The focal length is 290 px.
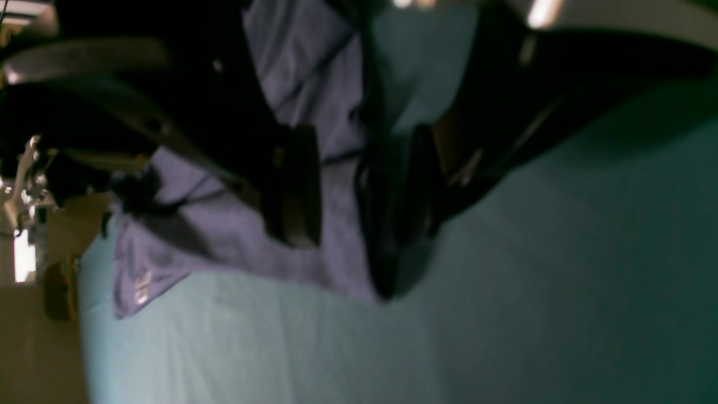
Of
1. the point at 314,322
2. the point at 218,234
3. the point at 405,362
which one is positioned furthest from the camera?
the point at 218,234

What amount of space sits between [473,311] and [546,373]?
0.103 feet

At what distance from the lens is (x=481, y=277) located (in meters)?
0.132

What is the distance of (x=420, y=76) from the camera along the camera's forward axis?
153 millimetres

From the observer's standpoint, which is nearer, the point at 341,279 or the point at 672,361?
the point at 672,361

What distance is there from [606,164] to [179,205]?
15.55 inches

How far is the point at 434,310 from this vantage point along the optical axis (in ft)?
0.483

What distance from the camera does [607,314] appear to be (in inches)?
4.10

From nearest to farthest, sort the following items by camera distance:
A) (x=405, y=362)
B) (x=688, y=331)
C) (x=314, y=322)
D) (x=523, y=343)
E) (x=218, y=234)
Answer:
(x=688, y=331) < (x=523, y=343) < (x=405, y=362) < (x=314, y=322) < (x=218, y=234)

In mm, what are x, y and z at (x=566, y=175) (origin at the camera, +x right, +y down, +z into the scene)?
(78, -9, 112)

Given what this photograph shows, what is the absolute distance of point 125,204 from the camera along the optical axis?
0.439 metres

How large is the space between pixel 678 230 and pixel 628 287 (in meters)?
0.023

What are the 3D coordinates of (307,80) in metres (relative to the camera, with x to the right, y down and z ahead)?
(-0.038, -0.088, 0.214)

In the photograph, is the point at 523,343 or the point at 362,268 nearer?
the point at 523,343

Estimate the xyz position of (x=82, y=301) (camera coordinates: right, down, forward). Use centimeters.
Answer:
(-87.5, 32.1, 95.4)

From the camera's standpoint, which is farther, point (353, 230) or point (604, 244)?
point (353, 230)

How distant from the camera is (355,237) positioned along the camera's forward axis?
166mm

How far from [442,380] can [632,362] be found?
0.249 feet

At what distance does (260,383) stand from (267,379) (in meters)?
0.014

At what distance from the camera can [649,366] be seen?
0.314ft

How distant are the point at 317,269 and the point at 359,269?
1.63 inches

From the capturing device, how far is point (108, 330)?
2.156ft

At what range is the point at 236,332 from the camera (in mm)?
284
